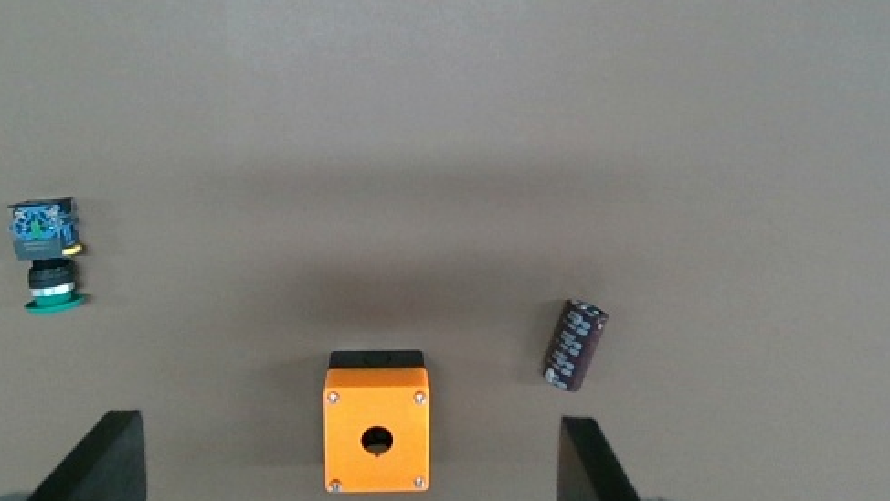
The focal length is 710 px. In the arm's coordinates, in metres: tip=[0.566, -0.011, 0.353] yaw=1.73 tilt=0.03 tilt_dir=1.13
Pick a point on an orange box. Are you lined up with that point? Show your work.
Orange box: at (377, 397)
Where the gripper would land: (371, 193)
Offset right in the image: about 0.001 m
Offset up in the image: about -0.133 m
Image right, in the arm's axes = (cos(yaw), sin(yaw)) = (cos(1.73), sin(1.73)) = (-0.159, 0.987)
Image up, in the arm's axes = (-sin(yaw), cos(yaw)) = (-0.987, -0.159)
Move = offset right * image right + offset up * image up = 0.001 * (-0.159, 0.987) + (-0.133) * (-0.987, -0.159) = (0.131, 0.022) m
Goal = tip + move = (0.566, -0.011) + (0.131, 0.022) = (0.697, 0.011) m
Distance to move = sqrt(0.131^2 + 0.022^2) = 0.133 m
Lined up (within 0.02 m)? 0.133 >= 0.02, so no
